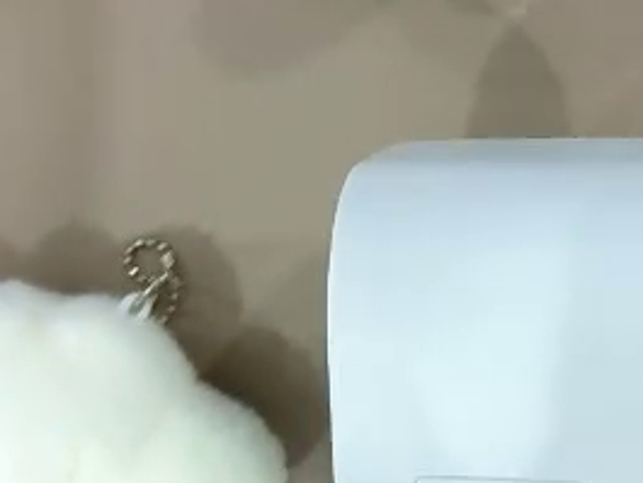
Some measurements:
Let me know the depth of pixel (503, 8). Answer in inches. Pixel (503, 8) sits about 7.0 inches away.
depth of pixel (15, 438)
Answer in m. It's roughly 0.178 meters from the lens.
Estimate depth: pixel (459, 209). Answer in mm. It's 94 millimeters away.
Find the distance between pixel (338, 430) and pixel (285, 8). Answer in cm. ~11.6 centimeters
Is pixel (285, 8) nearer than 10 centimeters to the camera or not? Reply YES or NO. NO.
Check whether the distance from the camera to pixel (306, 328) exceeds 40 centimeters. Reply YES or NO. NO.
